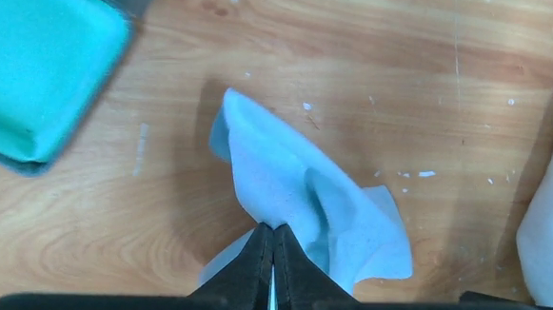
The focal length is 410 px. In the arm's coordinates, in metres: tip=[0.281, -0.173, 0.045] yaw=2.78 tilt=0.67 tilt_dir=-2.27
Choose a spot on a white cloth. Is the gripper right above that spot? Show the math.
White cloth: at (295, 190)
Spot straight below the gripper: (256, 203)
Error right in the picture: about 0.010 m
Error up in the picture: about 0.012 m
Picture right, in the arm's axes = (cos(yaw), sin(yaw)) = (cos(2.78), sin(2.78)) = (-0.935, 0.354)
Picture up, in the arm's axes = (-sin(yaw), cos(yaw)) = (-0.354, -0.935)
Move = error right * picture right + error up * picture up = 0.010 * (-0.935, 0.354) + 0.012 * (-0.354, -0.935) = (-0.014, -0.008) m
New position = tip + move = (0.281, -0.173) + (-0.014, -0.008) = (0.267, -0.181) m
Length of the move = sqrt((-0.014)^2 + (-0.008)^2) = 0.016 m
Lined up (within 0.02 m)? 0.016 < 0.02, so yes
